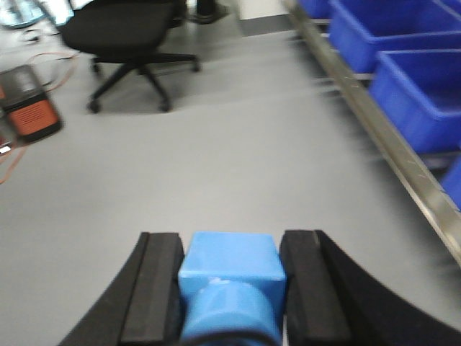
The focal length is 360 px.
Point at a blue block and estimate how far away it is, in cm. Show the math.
Position in the image: (233, 279)
Opposite edges: (179, 283), (284, 289)
Span in pixels = sqrt((284 - 179)^2 + (289 - 283)^2) = 105 px
Real span ≈ 3.0 cm
Depth = focal length * real span / span in pixels = 360 * 3.0 / 105 = 10.3 cm
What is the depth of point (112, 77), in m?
1.909
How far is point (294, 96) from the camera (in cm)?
192.8
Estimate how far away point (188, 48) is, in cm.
231.9
